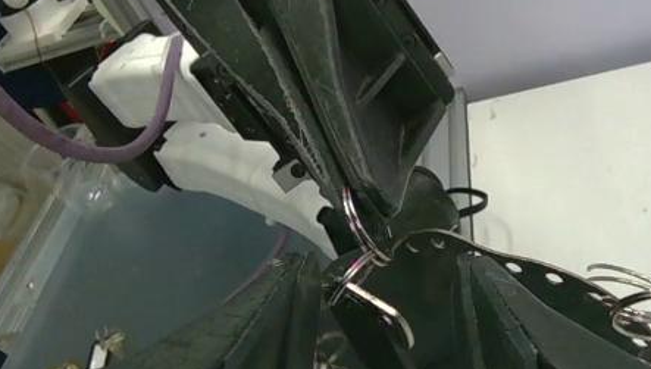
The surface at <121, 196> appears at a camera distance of 33.4 in.
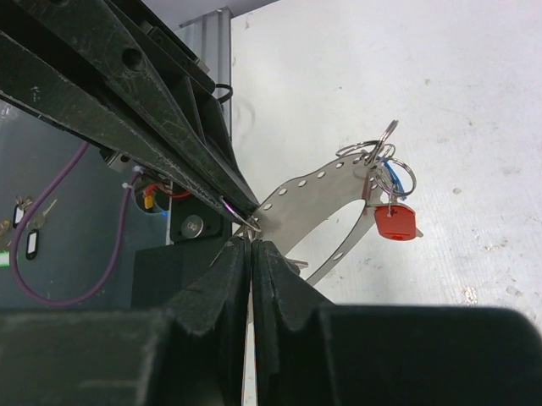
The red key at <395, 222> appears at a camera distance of 7.8 in.
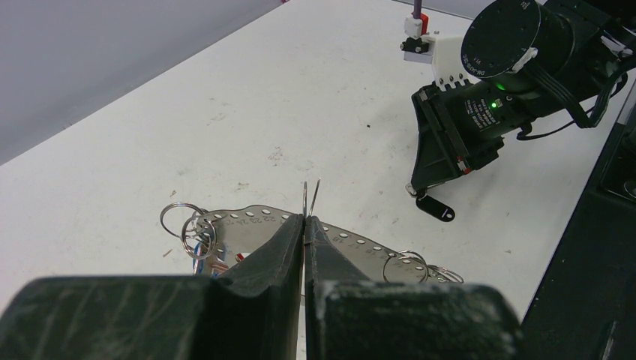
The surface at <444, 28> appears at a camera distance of 25.7 in.
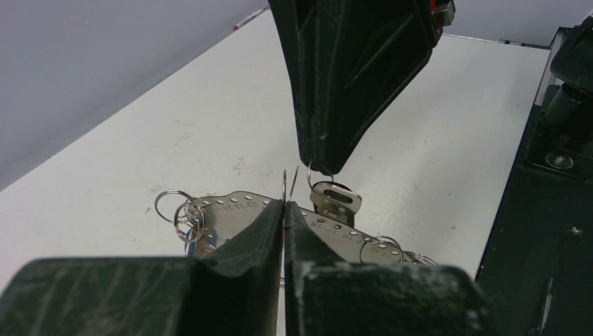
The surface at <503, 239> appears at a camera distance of 13.7 in.
